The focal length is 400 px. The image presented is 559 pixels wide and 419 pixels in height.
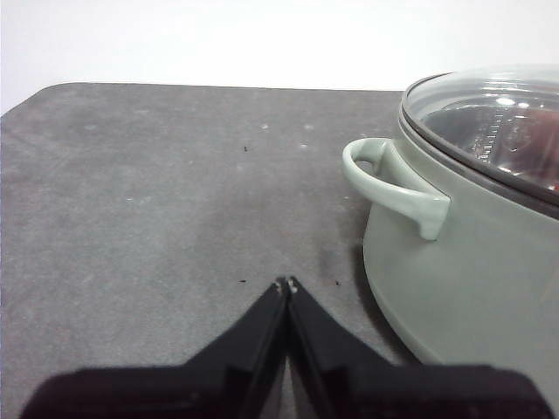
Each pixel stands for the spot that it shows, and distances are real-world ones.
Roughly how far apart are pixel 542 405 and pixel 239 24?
2.455ft

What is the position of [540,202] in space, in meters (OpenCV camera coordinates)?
(0.100, -0.003, 0.156)

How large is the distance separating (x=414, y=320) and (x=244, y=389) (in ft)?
0.577

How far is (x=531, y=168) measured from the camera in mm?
317

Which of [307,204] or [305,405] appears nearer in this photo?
[305,405]

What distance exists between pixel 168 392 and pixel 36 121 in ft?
2.016

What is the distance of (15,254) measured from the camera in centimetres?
31.8

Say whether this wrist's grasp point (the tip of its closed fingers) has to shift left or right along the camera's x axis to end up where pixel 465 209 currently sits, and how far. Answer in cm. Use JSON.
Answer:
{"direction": "right", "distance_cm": 8.2}

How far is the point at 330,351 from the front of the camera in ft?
0.275

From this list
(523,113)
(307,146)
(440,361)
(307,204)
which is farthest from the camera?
(307,146)

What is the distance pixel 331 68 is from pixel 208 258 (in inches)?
21.97

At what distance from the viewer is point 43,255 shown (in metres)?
0.318

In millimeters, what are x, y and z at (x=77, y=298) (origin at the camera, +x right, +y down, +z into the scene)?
(-148, 63, 282)

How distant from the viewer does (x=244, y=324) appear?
0.317 ft

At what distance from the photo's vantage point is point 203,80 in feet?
2.465

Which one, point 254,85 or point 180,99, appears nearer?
point 180,99

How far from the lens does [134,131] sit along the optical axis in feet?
1.781

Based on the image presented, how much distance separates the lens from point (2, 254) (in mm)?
317

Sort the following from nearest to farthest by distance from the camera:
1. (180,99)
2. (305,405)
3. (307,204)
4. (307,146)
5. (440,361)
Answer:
(305,405) < (440,361) < (307,204) < (307,146) < (180,99)

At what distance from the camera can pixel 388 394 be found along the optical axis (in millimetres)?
53

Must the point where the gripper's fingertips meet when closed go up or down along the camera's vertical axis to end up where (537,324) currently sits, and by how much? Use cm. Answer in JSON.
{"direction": "down", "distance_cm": 2.1}

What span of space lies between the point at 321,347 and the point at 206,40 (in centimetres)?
72.5

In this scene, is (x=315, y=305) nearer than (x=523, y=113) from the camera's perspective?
Yes

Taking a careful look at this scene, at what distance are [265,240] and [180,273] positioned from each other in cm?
8.0

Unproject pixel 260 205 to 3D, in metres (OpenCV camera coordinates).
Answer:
(-0.026, -0.005, 0.401)

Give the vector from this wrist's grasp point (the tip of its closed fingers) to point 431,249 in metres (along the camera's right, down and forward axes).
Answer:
(0.074, -0.007, 0.069)

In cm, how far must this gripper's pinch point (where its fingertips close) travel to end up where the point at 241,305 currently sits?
16.2
